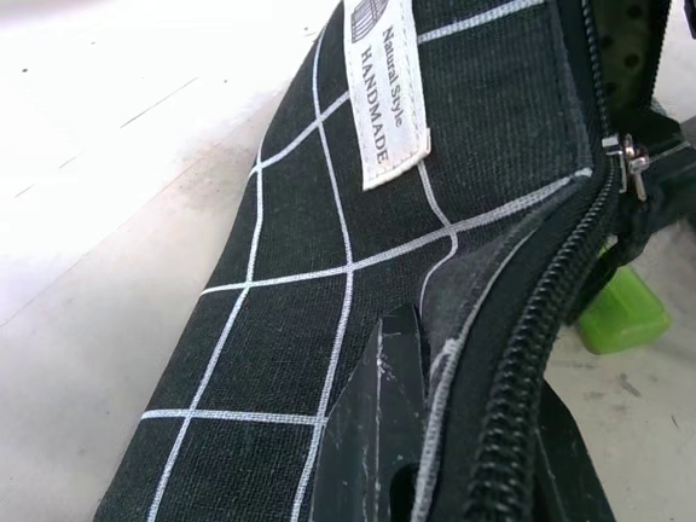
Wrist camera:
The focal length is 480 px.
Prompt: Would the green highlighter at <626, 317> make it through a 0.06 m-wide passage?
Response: Yes

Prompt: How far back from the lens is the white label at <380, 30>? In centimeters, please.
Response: 11.3

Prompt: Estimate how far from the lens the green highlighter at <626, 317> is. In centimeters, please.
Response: 14.8

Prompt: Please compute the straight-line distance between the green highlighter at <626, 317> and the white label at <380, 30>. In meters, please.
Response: 0.110

